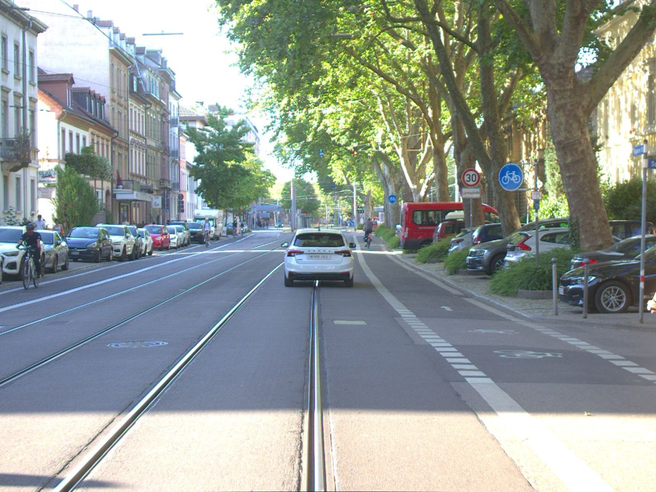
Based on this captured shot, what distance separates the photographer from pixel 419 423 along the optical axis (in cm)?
1084

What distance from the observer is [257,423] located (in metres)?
10.9

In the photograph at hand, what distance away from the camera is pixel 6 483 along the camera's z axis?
8.37 meters

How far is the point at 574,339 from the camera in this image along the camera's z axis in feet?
63.9

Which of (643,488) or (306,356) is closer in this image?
(643,488)

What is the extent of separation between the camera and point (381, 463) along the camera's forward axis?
9.07 meters

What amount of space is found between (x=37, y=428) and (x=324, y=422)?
7.35 feet

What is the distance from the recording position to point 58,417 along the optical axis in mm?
11248

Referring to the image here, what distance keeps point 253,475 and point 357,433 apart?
1.84 m

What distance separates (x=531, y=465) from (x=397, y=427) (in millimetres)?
1861

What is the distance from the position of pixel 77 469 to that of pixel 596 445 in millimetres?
3637

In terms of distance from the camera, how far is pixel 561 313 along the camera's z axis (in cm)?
2639

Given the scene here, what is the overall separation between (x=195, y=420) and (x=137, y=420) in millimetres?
458

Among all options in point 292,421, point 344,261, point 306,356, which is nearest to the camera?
point 292,421

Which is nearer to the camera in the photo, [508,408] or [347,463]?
[347,463]

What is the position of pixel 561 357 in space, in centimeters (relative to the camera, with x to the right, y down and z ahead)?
(274, 130, 1651)

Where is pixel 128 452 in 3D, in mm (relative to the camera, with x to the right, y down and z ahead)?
(-1346, 1383, 9499)

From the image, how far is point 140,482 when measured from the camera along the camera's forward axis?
844 centimetres

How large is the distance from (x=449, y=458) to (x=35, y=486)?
2727 mm

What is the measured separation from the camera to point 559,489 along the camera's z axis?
832cm

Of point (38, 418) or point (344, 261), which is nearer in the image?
point (38, 418)

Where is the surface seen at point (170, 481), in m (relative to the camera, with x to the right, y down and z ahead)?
(-0.95, 1.41, 8.47)

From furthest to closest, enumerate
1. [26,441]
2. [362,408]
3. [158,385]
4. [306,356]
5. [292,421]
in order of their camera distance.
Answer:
[306,356], [158,385], [362,408], [292,421], [26,441]
